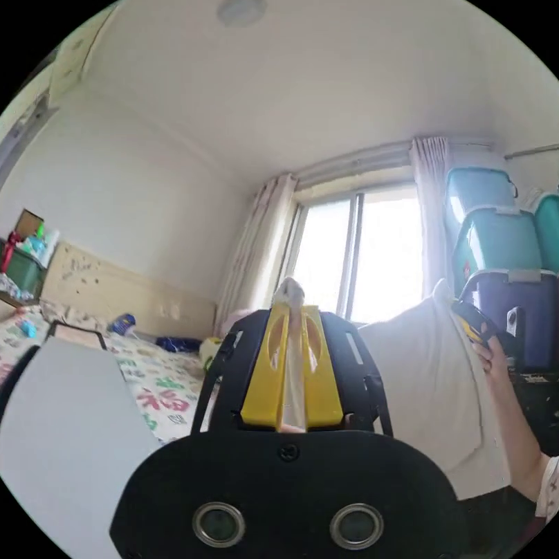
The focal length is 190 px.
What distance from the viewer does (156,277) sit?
10.280 feet

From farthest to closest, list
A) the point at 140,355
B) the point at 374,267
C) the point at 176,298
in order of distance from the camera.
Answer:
the point at 176,298, the point at 374,267, the point at 140,355

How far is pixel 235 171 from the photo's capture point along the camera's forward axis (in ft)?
13.633

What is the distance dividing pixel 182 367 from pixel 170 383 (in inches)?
27.30

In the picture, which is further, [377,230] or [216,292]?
[216,292]

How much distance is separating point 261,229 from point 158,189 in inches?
84.99

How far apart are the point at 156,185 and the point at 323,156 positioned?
325.3 cm

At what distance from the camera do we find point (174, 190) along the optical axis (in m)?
3.355

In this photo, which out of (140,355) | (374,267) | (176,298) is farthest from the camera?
(176,298)

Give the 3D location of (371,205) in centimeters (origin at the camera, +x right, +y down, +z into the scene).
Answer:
(152.5, -129.8, 296.6)

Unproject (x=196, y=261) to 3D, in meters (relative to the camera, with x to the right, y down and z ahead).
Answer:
(-1.673, -0.378, 3.765)

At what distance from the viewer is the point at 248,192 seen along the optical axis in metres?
4.627

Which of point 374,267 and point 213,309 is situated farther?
point 213,309

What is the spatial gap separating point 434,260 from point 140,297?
13.519 feet

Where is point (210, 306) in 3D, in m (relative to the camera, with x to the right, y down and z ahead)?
(-1.453, 0.549, 3.930)

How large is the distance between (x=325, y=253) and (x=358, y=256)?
620 mm

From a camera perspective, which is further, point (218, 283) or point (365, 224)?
point (218, 283)

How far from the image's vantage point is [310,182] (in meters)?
3.700

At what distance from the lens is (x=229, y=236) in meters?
4.343

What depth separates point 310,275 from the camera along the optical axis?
325.3 cm

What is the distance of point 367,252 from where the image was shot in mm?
2680

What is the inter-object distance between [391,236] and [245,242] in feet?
8.588

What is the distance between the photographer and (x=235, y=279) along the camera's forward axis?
3.527 m
